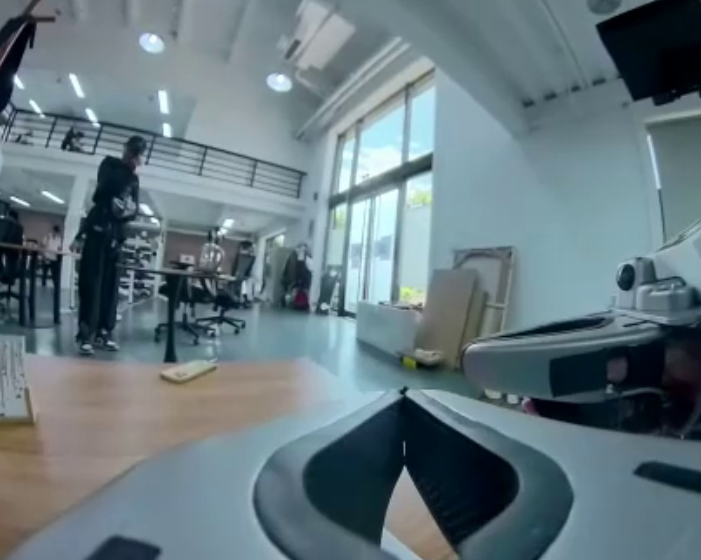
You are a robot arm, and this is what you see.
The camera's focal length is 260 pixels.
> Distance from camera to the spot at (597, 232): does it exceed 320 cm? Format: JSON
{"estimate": false}
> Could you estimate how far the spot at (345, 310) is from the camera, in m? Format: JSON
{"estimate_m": 4.715}
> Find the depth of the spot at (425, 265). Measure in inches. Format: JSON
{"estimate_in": 132.3}
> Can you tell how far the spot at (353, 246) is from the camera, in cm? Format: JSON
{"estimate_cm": 469.8}
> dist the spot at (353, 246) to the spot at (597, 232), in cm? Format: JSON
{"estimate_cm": 370.1}
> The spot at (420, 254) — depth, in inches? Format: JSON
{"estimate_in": 136.0}
